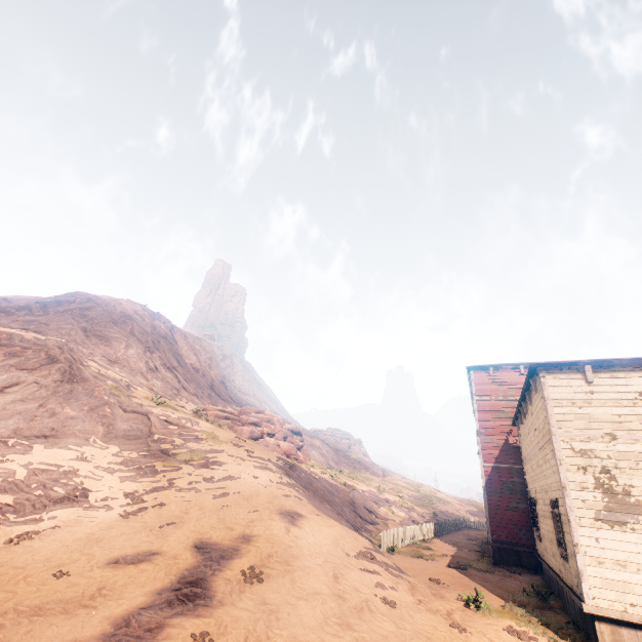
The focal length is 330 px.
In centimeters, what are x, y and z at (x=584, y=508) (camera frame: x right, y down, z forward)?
(705, 504, 883)

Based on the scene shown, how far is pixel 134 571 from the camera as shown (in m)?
8.07

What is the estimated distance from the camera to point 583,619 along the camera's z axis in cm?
908

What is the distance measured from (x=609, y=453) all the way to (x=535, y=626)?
5.22 meters

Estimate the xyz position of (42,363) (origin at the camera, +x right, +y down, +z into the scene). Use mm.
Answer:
(-18023, 2801, 21074)

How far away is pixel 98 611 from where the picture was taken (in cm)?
644

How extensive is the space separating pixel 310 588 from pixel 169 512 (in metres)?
6.17

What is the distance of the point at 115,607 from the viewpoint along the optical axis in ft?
21.7

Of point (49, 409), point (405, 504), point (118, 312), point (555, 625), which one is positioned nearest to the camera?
point (555, 625)

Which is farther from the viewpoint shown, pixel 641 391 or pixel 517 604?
pixel 517 604

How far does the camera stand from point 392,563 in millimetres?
12189

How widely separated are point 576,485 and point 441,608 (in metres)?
5.35

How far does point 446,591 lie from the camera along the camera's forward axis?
38.5 feet

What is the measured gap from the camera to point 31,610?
6323 millimetres

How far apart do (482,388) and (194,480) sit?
17970 mm

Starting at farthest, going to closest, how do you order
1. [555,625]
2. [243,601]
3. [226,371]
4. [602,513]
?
[226,371] > [555,625] > [602,513] > [243,601]

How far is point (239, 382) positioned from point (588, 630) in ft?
226

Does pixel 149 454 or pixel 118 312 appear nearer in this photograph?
pixel 149 454

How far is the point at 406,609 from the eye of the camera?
8763 millimetres

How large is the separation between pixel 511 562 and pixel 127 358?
114 feet

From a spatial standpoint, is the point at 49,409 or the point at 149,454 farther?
the point at 49,409

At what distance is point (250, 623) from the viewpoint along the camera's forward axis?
653 cm

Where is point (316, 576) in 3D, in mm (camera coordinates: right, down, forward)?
(-133, 6928, 8821)
